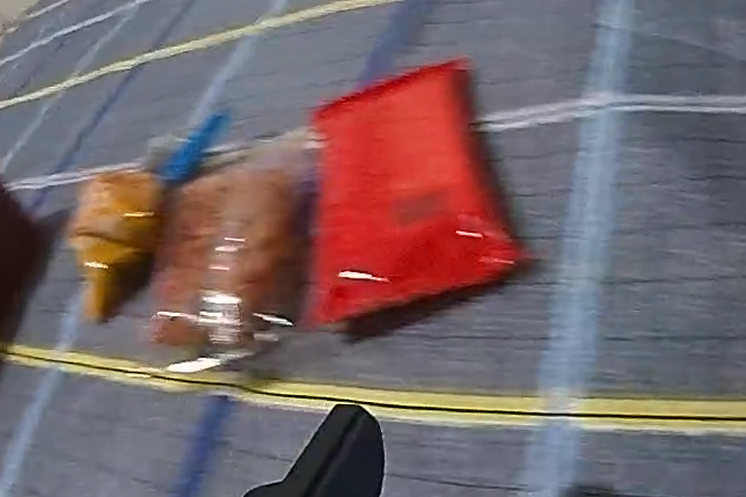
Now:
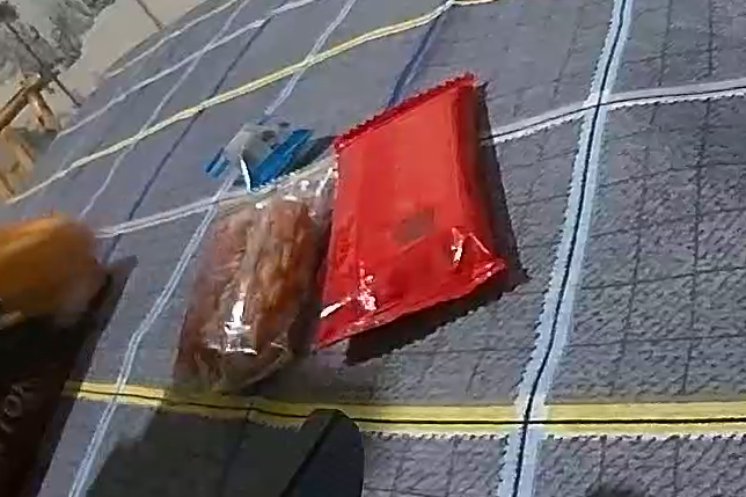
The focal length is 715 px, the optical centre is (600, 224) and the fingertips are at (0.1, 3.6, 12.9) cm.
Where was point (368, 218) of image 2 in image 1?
[362, 195]
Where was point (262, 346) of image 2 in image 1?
[248, 320]
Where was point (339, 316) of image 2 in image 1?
[335, 294]
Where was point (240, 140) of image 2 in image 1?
[192, 100]
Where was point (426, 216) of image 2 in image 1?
[429, 199]
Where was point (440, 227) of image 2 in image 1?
[446, 211]
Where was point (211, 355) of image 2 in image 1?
[184, 325]
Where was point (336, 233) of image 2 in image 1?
[325, 207]
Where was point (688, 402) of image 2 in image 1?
[722, 400]
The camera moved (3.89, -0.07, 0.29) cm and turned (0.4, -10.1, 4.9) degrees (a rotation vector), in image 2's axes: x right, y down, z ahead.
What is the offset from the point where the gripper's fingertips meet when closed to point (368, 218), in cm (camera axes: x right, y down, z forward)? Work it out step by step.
Same point in image 1: (362, 195)
Lens distortion: small
With the camera's turn undone = (362, 195) rotated by (-0.4, 10.1, -4.9) degrees = (494, 215)
Disparity in x = 494 − 368 = 126 px
Pixels from centre = 494 − 600 = -106 px
Depth = (focal length × move right − pixels from centre × move ahead) ÷ disparity = (715 × 3.89 − (-106) × 0.29) ÷ 126 = (2781.35 − (-30.74)) ÷ 126 = 2812.09 ÷ 126 = 22.3 cm
Right of the camera ≈ -7.5 cm
Down from the camera ≈ -0.2 cm
Offset = (right, down, depth) − fingertips = (-7.5, -0.2, 22.3) − (0.1, 3.6, 12.9) = (-7.6, -3.8, 9.4) cm
Between the fingers? no
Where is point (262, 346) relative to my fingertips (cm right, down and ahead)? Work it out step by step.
Same point in image 1: (248, 320)
Lens distortion: large, but it has little effect on this depth
With the camera's turn undone = (248, 320) rotated by (-0.4, 10.1, -4.9) degrees = (402, 341)
Disparity in x = 402 − 262 = 140 px
Pixels from centre = 402 − 600 = -198 px
Depth = (focal length × move right − pixels from centre × move ahead) ÷ disparity = (715 × 3.89 − (-198) × 0.29) ÷ 140 = (2781.35 − (-57.42)) ÷ 140 = 2838.77 ÷ 140 = 20.3 cm
Right of the camera ≈ -10.5 cm
Down from the camera ≈ 3.8 cm
Offset = (right, down, depth) − fingertips = (-10.5, 3.8, 20.3) − (0.1, 3.6, 12.9) = (-10.6, 0.2, 7.4) cm
Between the fingers? no
